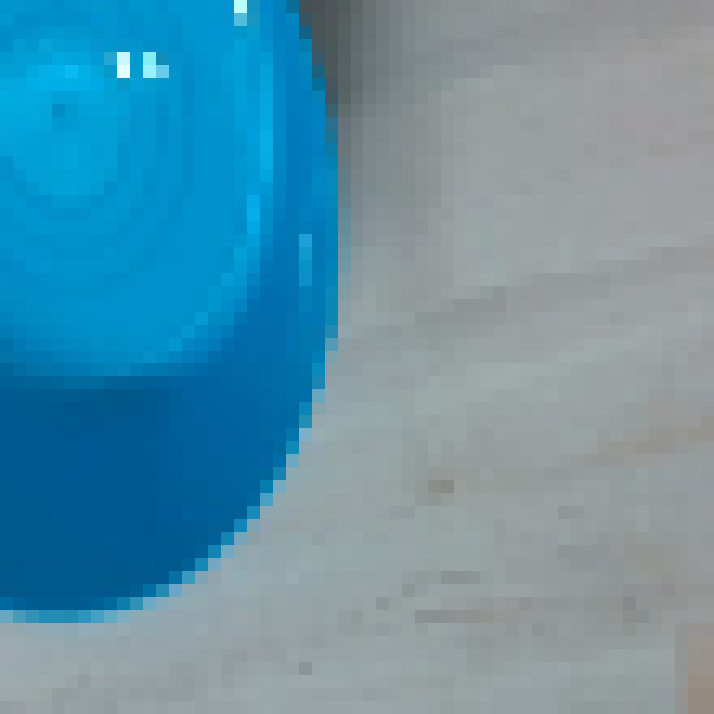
**Question:** How long would a straight line from the blue bowl at (32, 188) to the spot at pixel (45, 344) be (cm)?
**Answer:** ~2.6 centimetres.

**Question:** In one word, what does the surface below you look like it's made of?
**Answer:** Wood

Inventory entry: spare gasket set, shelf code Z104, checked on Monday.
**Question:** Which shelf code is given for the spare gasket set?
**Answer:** The shelf code for the spare gasket set is Z104.

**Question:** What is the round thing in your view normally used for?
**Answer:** Holding food or drink

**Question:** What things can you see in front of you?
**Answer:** A blue bowl or cup, and a pale surface

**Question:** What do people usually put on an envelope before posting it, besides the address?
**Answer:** A postage stamp

**Question:** What is the direct line distance between the spot at pixel (421, 84) and the spot at pixel (629, 136) (cm)?
**Answer:** ~4.6 centimetres.

